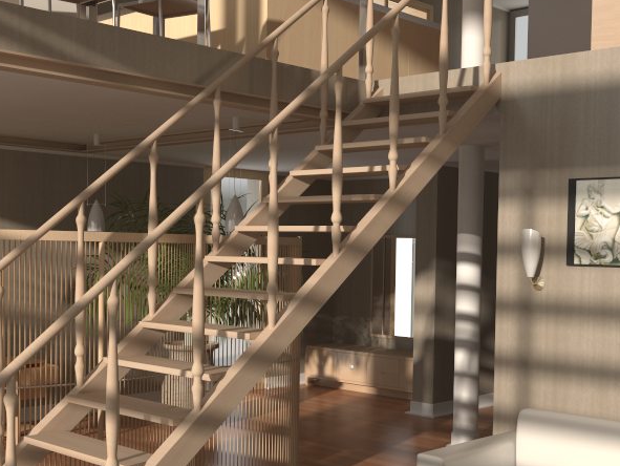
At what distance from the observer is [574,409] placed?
513cm

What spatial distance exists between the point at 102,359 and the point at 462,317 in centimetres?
327

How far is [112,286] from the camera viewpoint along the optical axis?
145 inches

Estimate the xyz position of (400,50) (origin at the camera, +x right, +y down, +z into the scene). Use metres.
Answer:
(0.79, -1.57, 8.12)

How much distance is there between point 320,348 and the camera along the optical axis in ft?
34.2

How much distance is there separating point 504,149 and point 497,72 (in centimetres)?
46

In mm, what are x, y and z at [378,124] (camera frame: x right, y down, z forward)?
(422, -667, 5758)

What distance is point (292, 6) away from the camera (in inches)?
284

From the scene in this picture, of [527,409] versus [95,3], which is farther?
[95,3]

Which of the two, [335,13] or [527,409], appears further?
[335,13]

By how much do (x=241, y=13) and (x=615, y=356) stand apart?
12.9 feet

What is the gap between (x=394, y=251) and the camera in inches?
410

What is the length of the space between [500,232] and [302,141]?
2242mm

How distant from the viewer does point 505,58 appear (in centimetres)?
1363

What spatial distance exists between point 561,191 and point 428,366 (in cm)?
381

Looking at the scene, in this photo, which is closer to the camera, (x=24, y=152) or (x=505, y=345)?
(x=505, y=345)

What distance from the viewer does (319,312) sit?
10921 millimetres

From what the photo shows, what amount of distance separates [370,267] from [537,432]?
236 inches

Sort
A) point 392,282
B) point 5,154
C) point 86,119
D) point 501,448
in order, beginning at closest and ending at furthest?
point 501,448 → point 86,119 → point 5,154 → point 392,282

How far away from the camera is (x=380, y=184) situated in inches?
418

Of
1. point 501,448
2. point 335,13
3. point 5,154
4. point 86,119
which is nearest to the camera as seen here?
point 501,448

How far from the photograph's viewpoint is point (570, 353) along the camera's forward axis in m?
5.16

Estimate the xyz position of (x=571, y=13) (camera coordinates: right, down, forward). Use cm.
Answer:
(261, -219, 928)
